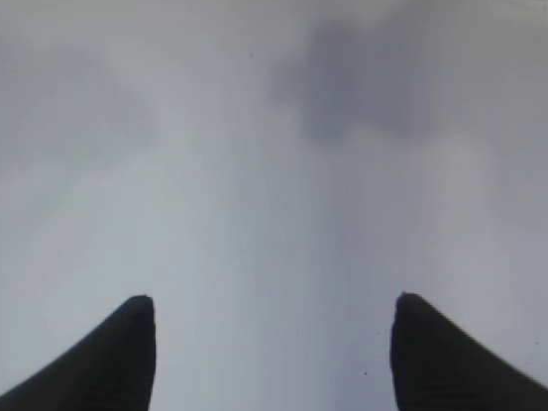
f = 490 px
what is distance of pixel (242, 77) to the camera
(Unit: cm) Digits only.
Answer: 26.8
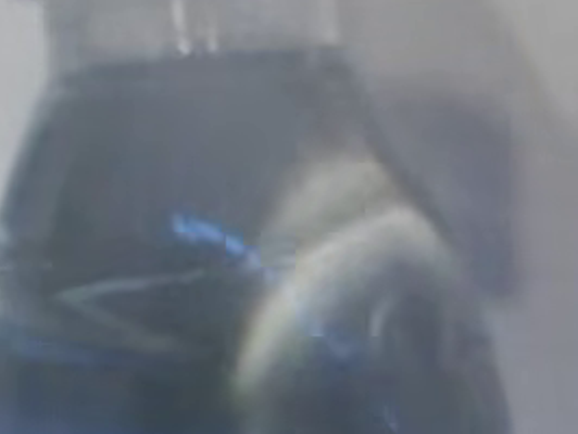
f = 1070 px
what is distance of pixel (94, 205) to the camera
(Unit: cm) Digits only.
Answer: 13.4
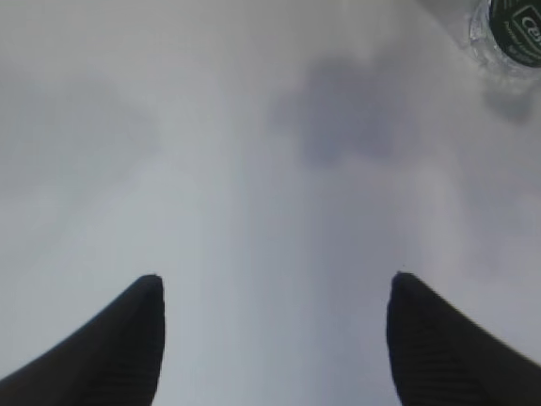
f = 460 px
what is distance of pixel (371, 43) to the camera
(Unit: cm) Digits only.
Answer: 29.1
